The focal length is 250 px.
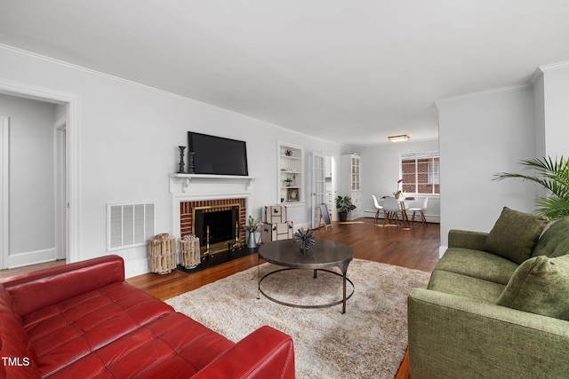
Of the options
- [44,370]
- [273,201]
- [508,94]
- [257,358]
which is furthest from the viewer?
[273,201]

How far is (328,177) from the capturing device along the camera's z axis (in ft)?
25.3

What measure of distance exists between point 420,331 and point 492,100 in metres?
3.81

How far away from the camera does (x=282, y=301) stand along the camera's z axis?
2396mm

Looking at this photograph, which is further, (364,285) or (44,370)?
(364,285)

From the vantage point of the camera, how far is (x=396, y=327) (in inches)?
77.9

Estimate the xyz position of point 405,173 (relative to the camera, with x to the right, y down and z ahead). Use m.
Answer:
(3.79, -0.50, 7.80)

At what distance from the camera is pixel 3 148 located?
3363 millimetres

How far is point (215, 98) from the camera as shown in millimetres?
3682

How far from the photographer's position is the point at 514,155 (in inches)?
134

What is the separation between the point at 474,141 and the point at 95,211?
16.6 ft

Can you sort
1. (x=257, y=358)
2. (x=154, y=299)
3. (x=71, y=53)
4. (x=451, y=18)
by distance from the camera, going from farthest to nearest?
(x=71, y=53), (x=451, y=18), (x=154, y=299), (x=257, y=358)

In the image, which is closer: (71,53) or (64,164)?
(71,53)

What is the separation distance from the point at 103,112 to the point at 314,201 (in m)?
4.74

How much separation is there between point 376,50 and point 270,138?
3.00 meters

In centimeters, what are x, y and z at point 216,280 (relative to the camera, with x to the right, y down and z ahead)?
(-81, 108, 298)

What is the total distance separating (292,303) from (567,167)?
2951mm

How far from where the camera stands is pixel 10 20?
1955 mm

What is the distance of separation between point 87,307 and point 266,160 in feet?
12.7

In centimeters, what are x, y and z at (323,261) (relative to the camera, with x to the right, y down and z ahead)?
(35, 65, 224)

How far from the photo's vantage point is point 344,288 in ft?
7.08

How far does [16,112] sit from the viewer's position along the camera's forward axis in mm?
3475
